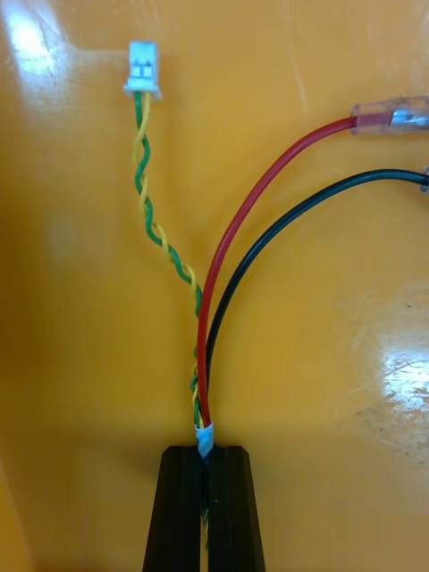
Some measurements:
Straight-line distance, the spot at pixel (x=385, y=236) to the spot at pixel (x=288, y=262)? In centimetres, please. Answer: Best guess: 2.0 cm.
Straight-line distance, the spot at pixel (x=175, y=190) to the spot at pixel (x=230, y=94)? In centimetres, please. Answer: Best guess: 2.0 cm.
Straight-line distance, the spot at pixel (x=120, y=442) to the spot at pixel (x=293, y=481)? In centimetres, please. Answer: Best guess: 4.9 cm.
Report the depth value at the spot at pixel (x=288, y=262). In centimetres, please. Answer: About 7.5 cm.
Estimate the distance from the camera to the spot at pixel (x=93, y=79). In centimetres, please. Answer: Looks like 6.4 cm.
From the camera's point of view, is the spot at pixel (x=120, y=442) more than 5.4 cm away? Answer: yes
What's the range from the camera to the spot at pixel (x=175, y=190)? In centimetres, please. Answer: Its depth is about 7.1 cm.
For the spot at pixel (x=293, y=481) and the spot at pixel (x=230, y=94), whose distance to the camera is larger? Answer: the spot at pixel (x=293, y=481)
